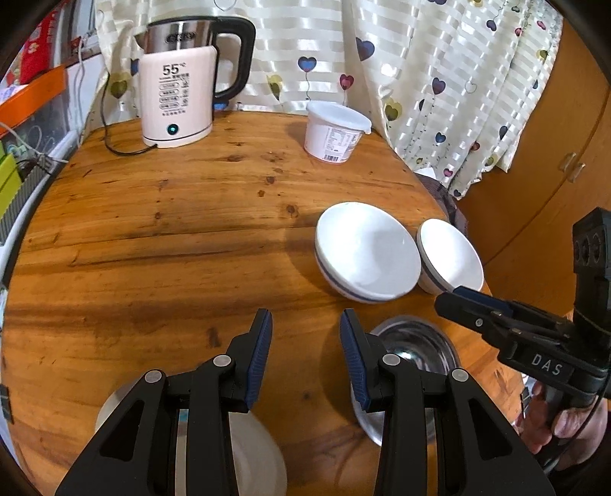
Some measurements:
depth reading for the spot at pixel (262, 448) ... 0.123 m
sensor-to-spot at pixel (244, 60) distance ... 0.298 m
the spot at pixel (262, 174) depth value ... 0.336 m
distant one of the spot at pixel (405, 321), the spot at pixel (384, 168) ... the spot at pixel (384, 168)
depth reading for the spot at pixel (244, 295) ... 0.222 m
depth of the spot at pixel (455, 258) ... 0.281 m
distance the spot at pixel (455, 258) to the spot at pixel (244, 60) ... 0.473 m
